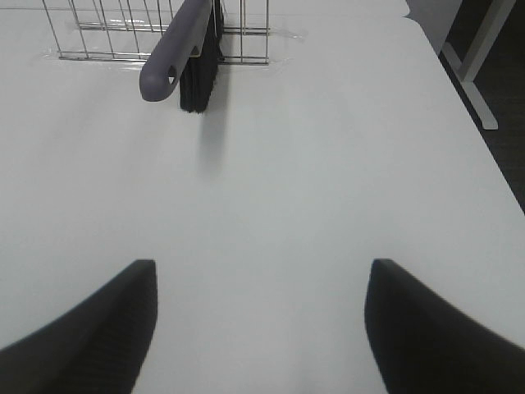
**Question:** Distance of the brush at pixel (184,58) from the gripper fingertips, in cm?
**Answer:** Approximately 31.9 cm.

